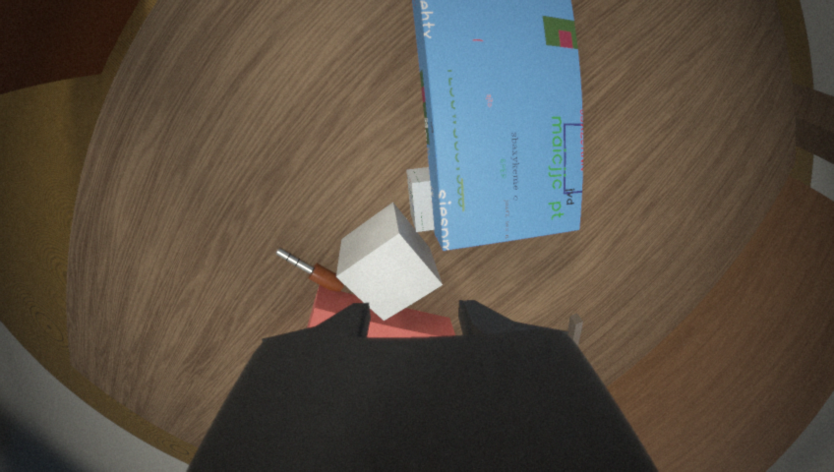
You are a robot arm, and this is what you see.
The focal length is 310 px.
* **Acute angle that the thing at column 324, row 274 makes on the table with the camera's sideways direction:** 39°
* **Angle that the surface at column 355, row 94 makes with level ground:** 0°
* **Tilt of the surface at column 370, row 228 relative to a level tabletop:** 90°
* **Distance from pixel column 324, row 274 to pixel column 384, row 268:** 6.0 centimetres
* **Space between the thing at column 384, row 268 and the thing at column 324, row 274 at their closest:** 2.0 centimetres
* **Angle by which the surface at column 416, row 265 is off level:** 1°
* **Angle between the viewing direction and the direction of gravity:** 29°
